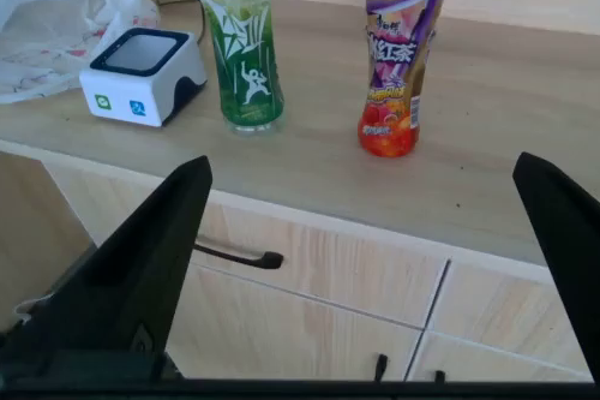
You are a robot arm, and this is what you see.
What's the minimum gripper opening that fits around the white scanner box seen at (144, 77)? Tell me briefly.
Approximately 14.1 cm.
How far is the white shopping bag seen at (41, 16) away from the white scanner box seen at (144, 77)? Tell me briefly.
Straight line: 39.8 cm.
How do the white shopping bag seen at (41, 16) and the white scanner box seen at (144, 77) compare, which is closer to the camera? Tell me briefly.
Looks like the white scanner box.
